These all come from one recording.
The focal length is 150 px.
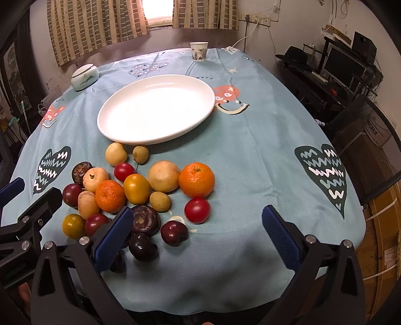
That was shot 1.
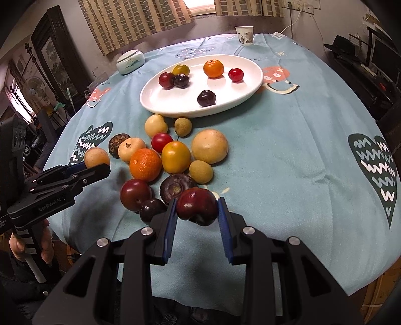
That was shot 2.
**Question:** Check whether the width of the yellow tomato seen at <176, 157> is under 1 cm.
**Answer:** No.

